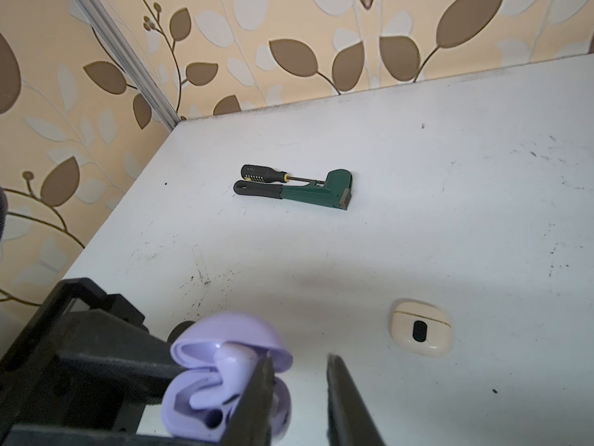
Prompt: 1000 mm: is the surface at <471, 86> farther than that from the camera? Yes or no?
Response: No.

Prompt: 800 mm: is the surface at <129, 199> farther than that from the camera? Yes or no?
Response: No.

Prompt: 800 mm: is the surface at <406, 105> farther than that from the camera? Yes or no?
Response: No.

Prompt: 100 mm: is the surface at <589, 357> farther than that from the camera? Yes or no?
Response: Yes.

